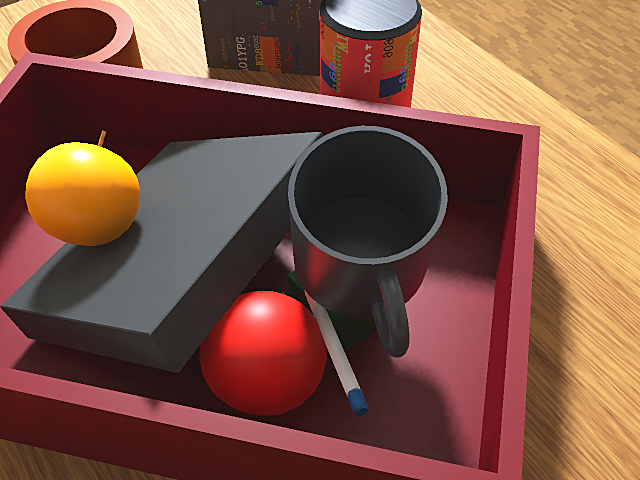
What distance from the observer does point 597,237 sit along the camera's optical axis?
0.523m

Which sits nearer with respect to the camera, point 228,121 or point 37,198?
point 37,198

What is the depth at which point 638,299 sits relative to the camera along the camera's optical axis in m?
0.488

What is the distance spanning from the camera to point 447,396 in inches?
17.29

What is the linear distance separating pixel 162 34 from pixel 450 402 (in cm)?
44.7

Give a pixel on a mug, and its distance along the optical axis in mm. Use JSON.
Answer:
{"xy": [366, 217], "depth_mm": 443}

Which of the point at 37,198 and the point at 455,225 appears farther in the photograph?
the point at 455,225

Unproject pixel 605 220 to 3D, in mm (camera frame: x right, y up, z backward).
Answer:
(211, 14, -533)

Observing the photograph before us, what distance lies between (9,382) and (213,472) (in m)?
0.115

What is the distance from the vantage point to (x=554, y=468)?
0.413 m

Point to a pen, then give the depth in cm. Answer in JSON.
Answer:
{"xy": [339, 358], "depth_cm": 39.0}

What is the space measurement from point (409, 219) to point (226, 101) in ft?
0.557

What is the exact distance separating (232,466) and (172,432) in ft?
0.129

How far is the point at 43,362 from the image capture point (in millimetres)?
455

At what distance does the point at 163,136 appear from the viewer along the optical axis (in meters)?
0.564

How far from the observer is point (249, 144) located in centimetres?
48.4

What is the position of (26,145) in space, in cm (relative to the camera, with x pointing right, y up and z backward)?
(-22.2, 7.1, -54.6)

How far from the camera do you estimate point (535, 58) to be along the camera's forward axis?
2.151 meters
